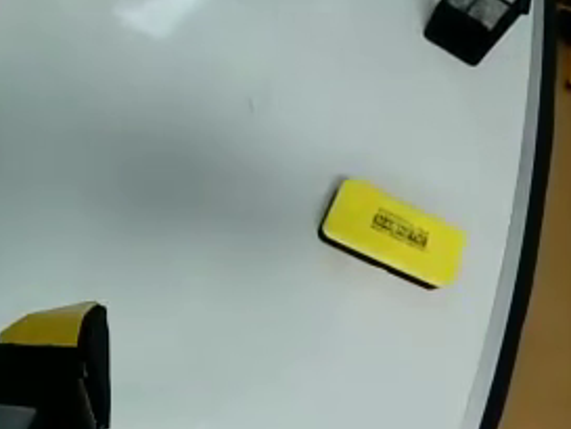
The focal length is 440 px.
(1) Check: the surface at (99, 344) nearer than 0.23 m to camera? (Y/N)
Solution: Y.
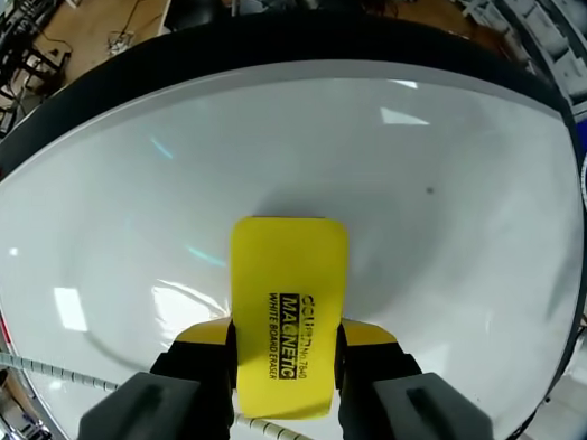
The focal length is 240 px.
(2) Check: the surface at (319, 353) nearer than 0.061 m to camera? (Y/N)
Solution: N.
